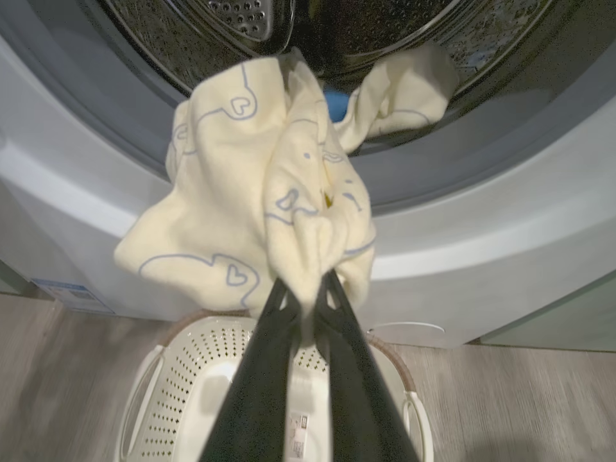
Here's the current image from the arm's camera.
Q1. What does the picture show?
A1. A gripper holds a patterned cream cloth at the opening of a washing machine, above a white basket on the floor.

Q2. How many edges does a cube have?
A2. A cube has 12 edges.

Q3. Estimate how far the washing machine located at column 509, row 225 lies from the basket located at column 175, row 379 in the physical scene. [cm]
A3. Just about 39.8 centimetres.

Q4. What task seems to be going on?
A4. Moving laundry between a washer and a basket

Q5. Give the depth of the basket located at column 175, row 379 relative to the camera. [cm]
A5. Estimated at 38.6 centimetres.

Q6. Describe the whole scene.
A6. A dark gripper holds a cream-colored cloth with blue line patterns in front of the open drum of a front-loading washing machine. Part of the cream fabric and something blue are at the drum opening. Below, a white basket with small holes and handles sits on a grayish wood-look floor.

